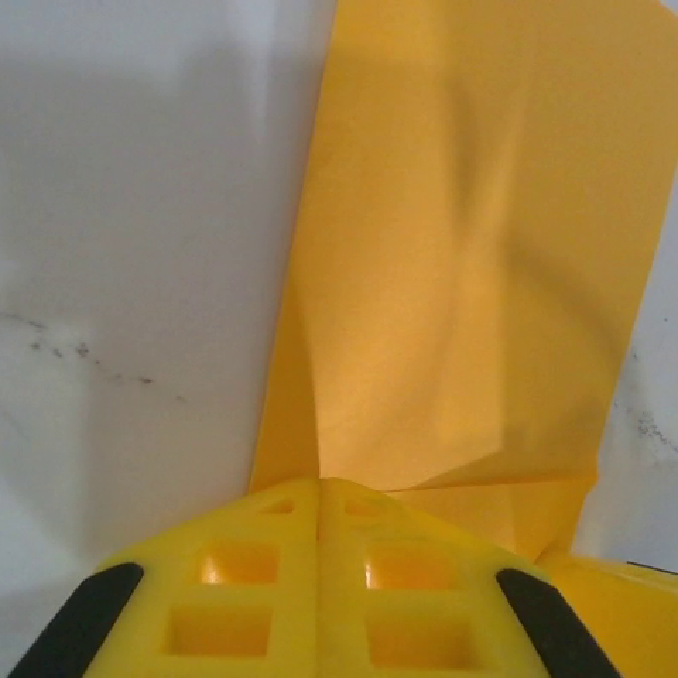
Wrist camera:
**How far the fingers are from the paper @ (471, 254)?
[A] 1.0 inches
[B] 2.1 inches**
B

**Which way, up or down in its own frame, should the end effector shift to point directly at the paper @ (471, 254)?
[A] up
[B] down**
A

